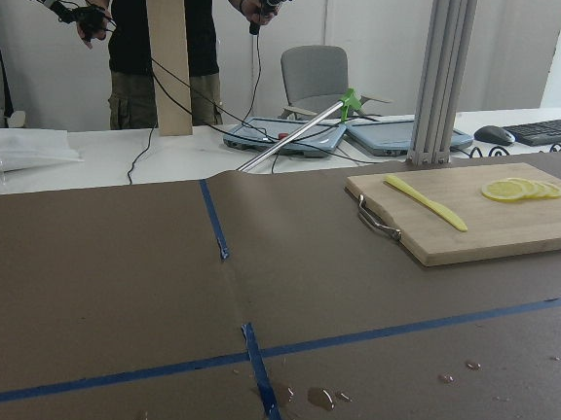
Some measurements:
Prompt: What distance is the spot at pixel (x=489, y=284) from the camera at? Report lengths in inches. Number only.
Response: 18.8

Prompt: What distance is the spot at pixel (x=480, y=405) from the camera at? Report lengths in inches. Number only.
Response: 13.3

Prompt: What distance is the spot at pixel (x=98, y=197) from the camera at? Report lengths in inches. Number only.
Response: 25.7

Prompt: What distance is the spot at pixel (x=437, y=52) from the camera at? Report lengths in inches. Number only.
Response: 27.9

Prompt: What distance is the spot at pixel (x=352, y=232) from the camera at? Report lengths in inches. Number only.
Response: 22.6

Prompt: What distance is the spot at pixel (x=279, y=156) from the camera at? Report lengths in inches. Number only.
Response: 44.6

